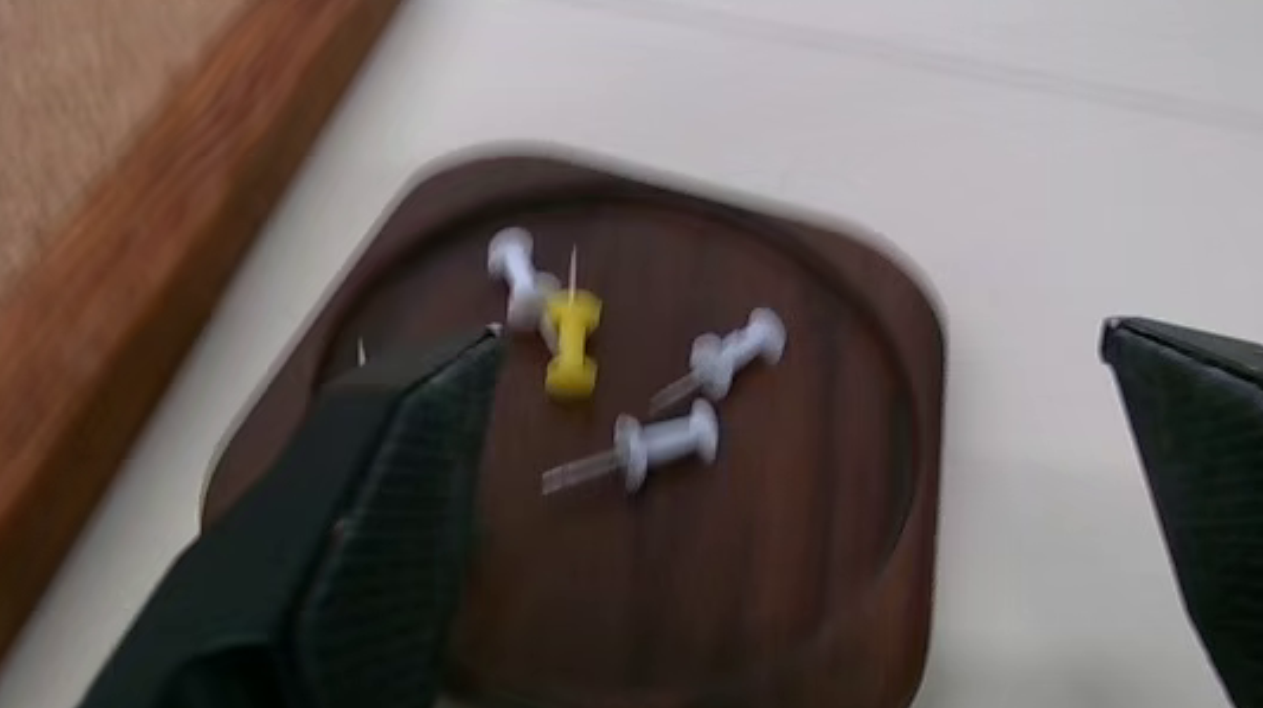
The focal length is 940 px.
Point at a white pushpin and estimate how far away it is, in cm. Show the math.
Position in the image: (640, 448)
Edges: (546, 471), (720, 435)
Apparent span = √((720 - 546)² + (471 - 435)²) = 178 px
Real span ≈ 2.6 cm
Distance from the camera = focal length × real span / apparent span = 940 × 2.6 / 178 = 13.7 cm
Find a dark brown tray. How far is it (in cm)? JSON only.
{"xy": [719, 623], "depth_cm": 12.0}
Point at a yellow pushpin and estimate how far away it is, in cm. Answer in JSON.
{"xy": [572, 311], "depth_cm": 14.9}
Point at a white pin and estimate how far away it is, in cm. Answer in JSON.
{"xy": [510, 256], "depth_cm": 15.4}
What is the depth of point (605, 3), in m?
0.23
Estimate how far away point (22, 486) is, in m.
0.11
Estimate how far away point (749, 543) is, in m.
0.13
